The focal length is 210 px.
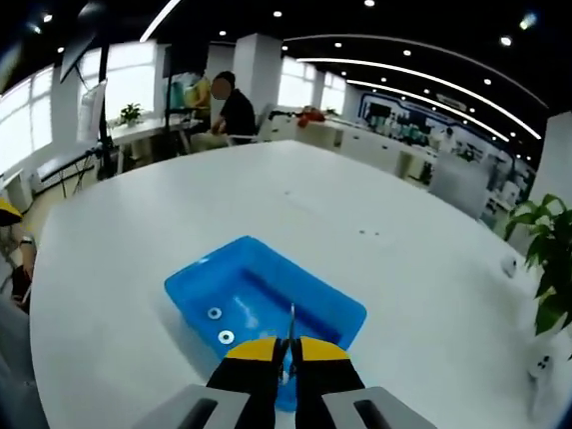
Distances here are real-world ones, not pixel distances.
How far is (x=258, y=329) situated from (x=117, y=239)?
0.293 m

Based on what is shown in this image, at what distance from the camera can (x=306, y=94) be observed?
5.216 m

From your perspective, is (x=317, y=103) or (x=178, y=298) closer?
(x=178, y=298)

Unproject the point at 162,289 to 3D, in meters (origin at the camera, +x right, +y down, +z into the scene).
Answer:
(-0.157, 0.091, 0.221)

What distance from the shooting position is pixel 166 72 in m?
1.336

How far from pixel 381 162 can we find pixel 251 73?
2.747 m

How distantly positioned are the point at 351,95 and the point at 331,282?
252.47 inches

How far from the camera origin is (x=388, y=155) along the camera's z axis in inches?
86.09

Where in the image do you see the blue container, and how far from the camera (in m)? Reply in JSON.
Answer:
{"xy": [265, 294], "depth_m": 0.238}

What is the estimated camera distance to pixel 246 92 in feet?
11.127

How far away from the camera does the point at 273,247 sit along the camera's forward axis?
1.058 feet

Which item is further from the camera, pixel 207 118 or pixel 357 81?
pixel 357 81

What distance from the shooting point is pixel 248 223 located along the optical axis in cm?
37.2

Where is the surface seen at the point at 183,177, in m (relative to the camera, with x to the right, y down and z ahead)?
(-0.285, -0.108, 0.534)

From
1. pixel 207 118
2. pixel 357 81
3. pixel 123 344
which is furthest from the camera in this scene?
pixel 357 81

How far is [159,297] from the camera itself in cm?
21.0

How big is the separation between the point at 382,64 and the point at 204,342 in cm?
512.4

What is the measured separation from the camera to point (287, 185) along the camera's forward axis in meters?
0.545
